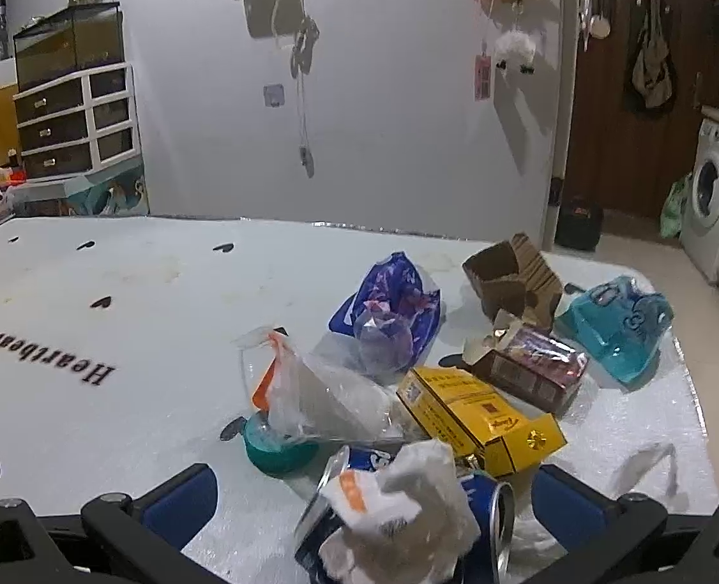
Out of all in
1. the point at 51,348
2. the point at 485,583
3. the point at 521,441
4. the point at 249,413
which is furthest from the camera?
the point at 51,348

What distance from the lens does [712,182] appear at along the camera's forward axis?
202.1cm

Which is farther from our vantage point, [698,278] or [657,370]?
[698,278]

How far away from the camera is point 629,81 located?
94.29 inches

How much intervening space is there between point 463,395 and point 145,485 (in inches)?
8.47

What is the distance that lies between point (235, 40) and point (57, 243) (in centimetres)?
68.9

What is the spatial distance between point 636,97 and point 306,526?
10.245 ft

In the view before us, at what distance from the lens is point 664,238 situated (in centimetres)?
256.1

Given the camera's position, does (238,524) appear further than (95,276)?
No

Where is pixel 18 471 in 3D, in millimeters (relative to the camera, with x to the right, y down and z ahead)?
(-260, 124, 273)

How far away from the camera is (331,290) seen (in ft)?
1.585

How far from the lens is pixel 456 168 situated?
1.049 m

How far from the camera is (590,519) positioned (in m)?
0.092

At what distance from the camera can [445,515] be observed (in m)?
0.160

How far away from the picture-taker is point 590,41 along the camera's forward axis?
2.366 metres

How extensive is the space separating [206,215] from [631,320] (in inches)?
47.70

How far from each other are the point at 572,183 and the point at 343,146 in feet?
7.350

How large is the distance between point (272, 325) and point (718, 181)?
99.74 inches

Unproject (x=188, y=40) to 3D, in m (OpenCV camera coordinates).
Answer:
(-0.452, -0.682, 1.085)

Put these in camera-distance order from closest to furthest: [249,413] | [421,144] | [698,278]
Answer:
1. [249,413]
2. [421,144]
3. [698,278]

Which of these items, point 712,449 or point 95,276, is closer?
point 95,276

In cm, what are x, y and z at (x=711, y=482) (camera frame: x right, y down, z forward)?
(24.1, 12.1, 24.0)

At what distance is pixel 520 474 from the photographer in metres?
0.267
